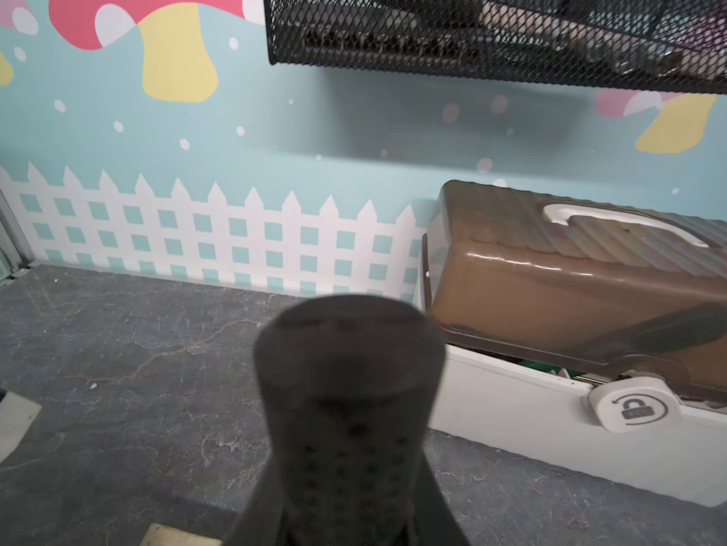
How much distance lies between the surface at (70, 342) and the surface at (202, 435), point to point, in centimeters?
23.6 cm
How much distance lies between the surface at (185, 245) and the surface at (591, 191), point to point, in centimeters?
63.5 cm
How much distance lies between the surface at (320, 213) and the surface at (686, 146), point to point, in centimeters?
48.6 cm
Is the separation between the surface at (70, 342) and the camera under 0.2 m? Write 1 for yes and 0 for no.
0
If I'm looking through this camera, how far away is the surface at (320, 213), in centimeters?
47.7 cm
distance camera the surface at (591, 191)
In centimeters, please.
45.3 cm
